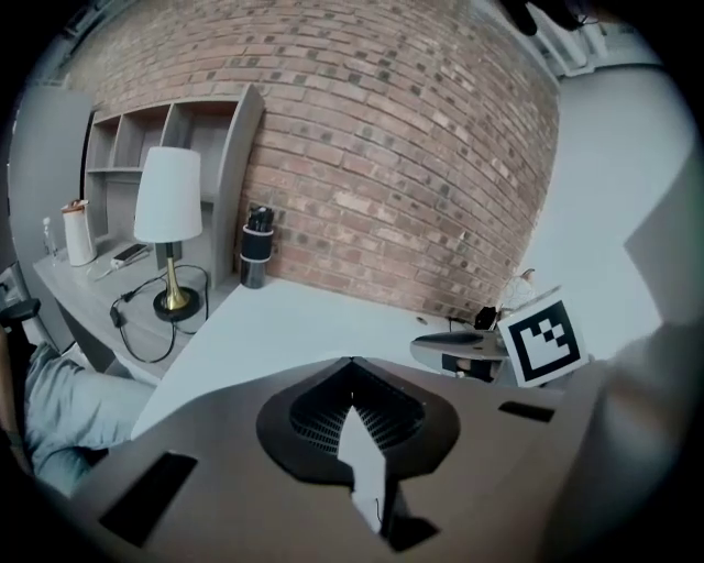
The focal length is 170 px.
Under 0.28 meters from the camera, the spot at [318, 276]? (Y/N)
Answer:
N
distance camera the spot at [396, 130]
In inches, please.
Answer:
16.5
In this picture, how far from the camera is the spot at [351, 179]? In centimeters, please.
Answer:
48.2
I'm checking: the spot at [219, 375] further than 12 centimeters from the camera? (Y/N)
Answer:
Y
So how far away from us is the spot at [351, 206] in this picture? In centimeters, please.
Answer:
51.9
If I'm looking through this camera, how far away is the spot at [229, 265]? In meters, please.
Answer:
0.504
